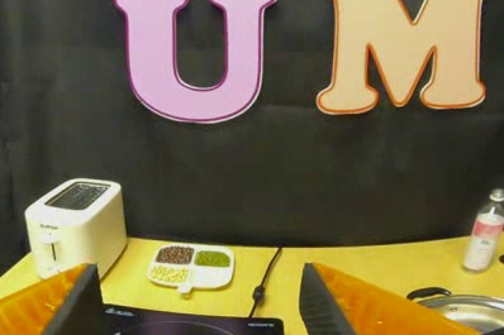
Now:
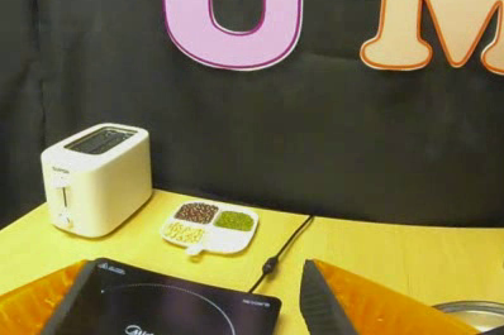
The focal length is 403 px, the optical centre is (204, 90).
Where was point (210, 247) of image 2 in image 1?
[198, 284]
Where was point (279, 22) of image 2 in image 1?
[241, 77]
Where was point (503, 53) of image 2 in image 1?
[438, 91]
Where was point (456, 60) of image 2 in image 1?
[399, 100]
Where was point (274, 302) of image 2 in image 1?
[276, 322]
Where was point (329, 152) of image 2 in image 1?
[291, 189]
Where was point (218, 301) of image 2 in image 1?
[227, 328]
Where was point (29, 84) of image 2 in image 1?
out of view
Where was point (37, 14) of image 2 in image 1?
out of view
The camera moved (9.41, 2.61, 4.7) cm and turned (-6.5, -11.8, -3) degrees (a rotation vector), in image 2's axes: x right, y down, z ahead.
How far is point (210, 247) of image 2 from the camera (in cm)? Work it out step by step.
Same point in image 1: (198, 284)
Lens distortion: too large to triangulate
Estimated depth ~ 60.7 cm
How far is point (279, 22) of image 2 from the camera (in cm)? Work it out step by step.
Same point in image 1: (241, 77)
Lens distortion: too large to triangulate
Estimated depth ~ 66.0 cm
